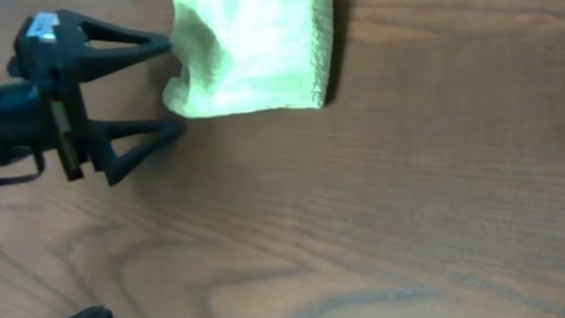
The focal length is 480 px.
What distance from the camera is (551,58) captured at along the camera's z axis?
27.9cm

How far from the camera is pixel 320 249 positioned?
1.083 ft

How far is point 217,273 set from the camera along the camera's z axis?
14.85 inches

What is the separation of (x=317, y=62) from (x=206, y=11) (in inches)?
4.90

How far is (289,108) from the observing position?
1.291ft

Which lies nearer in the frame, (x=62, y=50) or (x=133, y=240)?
(x=62, y=50)

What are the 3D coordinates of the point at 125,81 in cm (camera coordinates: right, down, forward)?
(-16.9, -8.5, 55.3)

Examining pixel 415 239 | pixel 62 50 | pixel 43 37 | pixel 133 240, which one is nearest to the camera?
pixel 415 239

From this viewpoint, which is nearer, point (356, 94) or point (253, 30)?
point (356, 94)

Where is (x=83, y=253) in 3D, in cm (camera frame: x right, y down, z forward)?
(-19.1, 9.2, 48.6)

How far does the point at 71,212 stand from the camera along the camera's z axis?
1.716 feet

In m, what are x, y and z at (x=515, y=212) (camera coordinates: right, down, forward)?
(0.135, 0.031, 0.260)

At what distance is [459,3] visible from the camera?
13.09 inches

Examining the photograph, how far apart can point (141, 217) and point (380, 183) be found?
0.238 meters

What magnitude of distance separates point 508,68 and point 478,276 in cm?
13.4

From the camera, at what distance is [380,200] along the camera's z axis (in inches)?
12.42

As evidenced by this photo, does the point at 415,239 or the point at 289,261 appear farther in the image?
the point at 289,261

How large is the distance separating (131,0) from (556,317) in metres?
0.573

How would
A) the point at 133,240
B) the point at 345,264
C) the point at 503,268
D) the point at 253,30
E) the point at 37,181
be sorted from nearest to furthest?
the point at 503,268
the point at 345,264
the point at 253,30
the point at 133,240
the point at 37,181

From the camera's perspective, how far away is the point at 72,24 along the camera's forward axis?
36.0 centimetres

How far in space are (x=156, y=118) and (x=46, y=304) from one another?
21.1 centimetres

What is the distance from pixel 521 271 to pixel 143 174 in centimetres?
35.1

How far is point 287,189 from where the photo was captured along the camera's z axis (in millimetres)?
366
